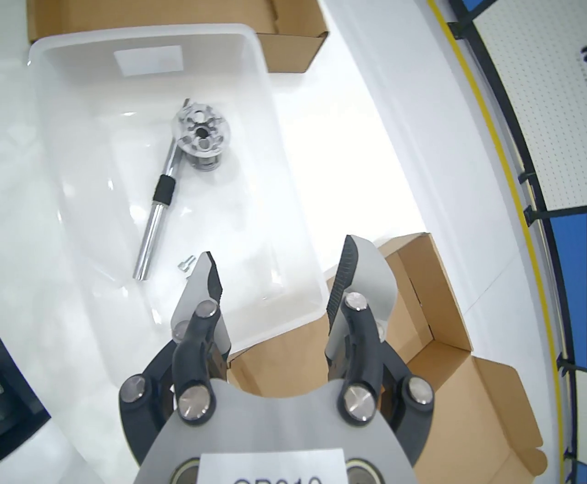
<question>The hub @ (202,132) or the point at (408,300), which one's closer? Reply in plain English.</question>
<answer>The hub @ (202,132), by the look of it.</answer>
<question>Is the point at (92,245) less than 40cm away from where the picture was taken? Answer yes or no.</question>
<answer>yes</answer>
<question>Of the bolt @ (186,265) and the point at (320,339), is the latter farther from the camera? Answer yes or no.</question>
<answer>yes</answer>
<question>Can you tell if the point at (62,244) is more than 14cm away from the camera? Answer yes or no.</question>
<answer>yes</answer>
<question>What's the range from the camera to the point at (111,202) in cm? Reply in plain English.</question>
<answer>Roughly 24.5cm from the viewpoint.</answer>
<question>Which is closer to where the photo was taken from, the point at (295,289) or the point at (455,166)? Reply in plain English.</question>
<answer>That would be the point at (295,289).</answer>
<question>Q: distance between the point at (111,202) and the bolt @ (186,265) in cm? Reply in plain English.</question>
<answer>Roughly 10.9cm.</answer>
